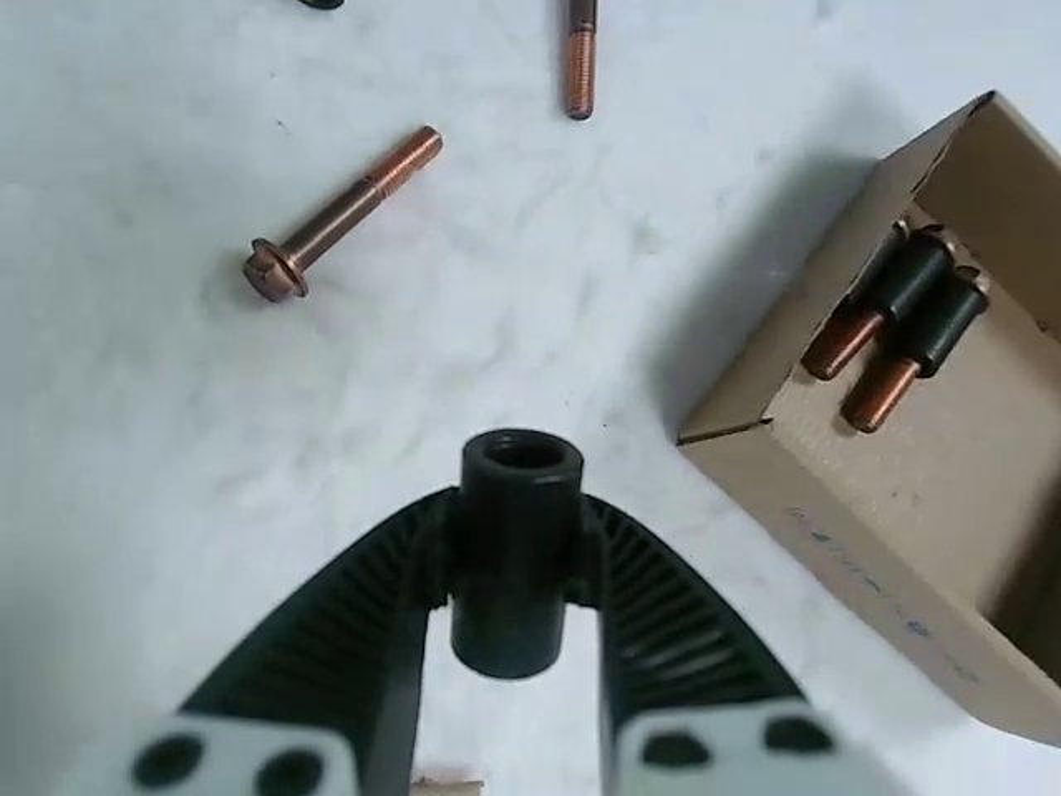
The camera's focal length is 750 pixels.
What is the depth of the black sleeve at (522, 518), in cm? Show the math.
Actual size ≈ 4.3 cm
Opposite edges: (522, 430), (522, 679)
Apparent size = 679 − 430 = 249 px
Distance = focal length × actual size / apparent size = 750 × 4.3 / 249 = 13.0 cm
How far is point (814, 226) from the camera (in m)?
0.274
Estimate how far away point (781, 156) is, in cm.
27.5
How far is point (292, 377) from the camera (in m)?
0.218
